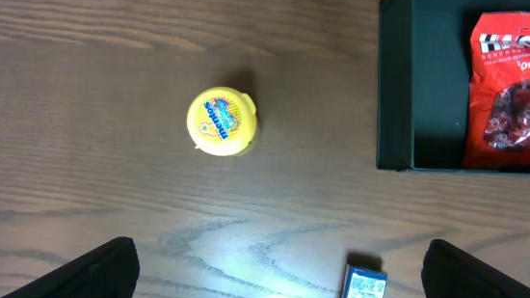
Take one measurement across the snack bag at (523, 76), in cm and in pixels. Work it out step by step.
True size ≈ 14.7 cm
Endpoints: (523, 13), (523, 165)
Size in the image = 165 - 13 = 152 px
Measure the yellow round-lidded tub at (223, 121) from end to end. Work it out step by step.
True size ≈ 5.6 cm
Endpoints: (187, 121), (256, 121)
Size in the image = 256 - 187 = 69 px
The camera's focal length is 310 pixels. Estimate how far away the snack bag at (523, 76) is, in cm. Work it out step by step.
Distance from the camera = focal length × true size / size in the image = 310 × 14.7 / 152 = 30.0 cm
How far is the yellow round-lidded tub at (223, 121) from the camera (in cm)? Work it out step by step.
Distance from the camera = focal length × true size / size in the image = 310 × 5.6 / 69 = 25.2 cm
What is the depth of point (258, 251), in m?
0.335
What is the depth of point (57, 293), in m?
0.065
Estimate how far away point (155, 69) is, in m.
0.347
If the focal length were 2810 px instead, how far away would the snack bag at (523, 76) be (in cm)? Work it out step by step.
Distance from the camera = focal length × true size / size in the image = 2810 × 14.7 / 152 = 271.8 cm
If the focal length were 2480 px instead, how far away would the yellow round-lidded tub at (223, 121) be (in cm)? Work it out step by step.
Distance from the camera = focal length × true size / size in the image = 2480 × 5.6 / 69 = 201.3 cm
